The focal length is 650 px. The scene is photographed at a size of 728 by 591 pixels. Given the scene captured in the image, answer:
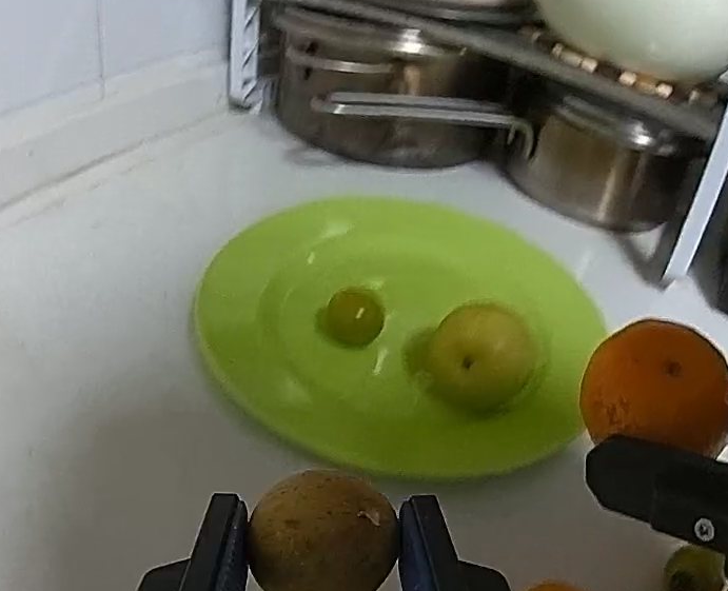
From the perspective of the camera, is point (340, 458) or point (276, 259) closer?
point (340, 458)

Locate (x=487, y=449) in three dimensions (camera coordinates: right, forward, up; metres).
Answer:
(0.054, 0.274, -0.067)

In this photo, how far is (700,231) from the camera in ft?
1.23

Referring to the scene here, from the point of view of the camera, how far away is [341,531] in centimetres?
10.4

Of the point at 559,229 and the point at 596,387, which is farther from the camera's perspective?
the point at 559,229

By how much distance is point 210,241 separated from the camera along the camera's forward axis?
0.40 m

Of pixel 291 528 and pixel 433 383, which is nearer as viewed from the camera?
pixel 291 528

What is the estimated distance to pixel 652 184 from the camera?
44.9 cm

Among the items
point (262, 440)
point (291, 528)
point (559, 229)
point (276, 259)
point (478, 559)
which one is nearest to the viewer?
point (291, 528)

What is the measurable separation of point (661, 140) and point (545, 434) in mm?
256

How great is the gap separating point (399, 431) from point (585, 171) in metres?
0.27

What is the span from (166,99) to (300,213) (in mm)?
197

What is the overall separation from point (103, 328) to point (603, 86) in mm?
329

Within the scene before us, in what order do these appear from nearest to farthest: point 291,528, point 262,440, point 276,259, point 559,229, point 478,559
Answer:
point 291,528 → point 478,559 → point 262,440 → point 276,259 → point 559,229

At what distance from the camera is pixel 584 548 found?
25.2 centimetres

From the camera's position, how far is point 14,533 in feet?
0.73

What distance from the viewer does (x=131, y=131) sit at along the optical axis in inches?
19.08

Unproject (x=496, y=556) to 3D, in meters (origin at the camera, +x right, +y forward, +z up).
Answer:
(0.056, 0.246, -0.106)

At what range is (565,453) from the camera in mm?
294

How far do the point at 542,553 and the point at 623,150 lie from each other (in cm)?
30.1

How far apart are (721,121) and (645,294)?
5.19 inches

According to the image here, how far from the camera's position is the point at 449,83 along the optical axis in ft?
1.52

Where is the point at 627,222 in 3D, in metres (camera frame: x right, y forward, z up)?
(0.204, 0.470, 0.058)
